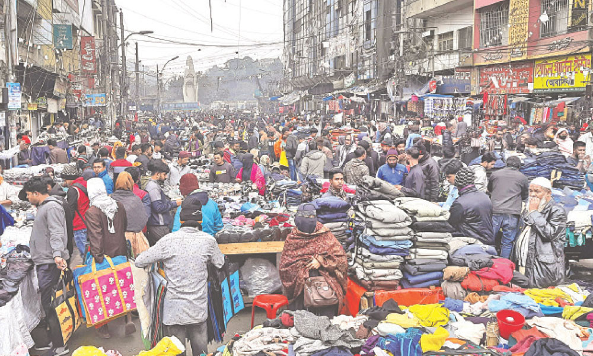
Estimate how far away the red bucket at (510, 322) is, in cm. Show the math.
Opposite edges: (508, 309), (508, 339)
Actual span ≈ 25.1 cm
Apparent span = 339 − 309 = 30 px
Focal length ≈ 560 px
Distance from the camera = focal length × actual span ÷ apparent span = 560 × 25.1 ÷ 30 = 468.5 cm
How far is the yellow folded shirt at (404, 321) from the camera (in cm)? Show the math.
Opposite edges: (383, 320), (418, 321)
Actual span ≈ 29.6 cm
Apparent span = √((418 − 383)² + (321 − 320)²) = 35 px
Distance from the camera = focal length × actual span ÷ apparent span = 560 × 29.6 ÷ 35 = 473.6 cm
